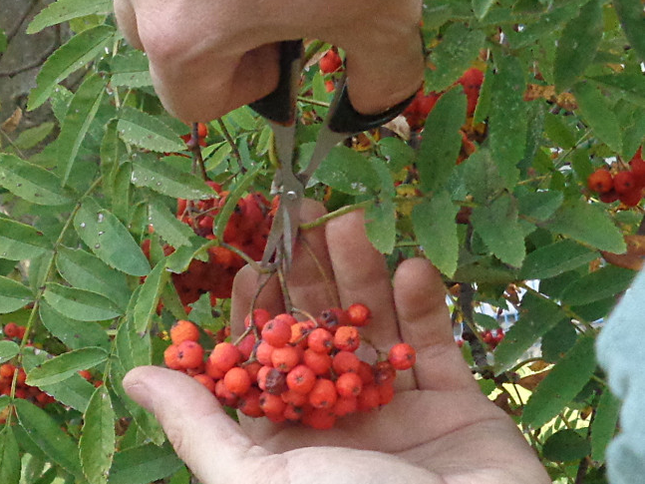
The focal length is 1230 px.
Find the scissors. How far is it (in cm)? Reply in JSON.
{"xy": [286, 144], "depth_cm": 46.8}
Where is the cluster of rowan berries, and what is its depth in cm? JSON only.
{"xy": [292, 365], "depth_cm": 45.6}
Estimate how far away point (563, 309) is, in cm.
51.3
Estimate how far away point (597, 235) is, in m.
0.467
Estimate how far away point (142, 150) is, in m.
0.492
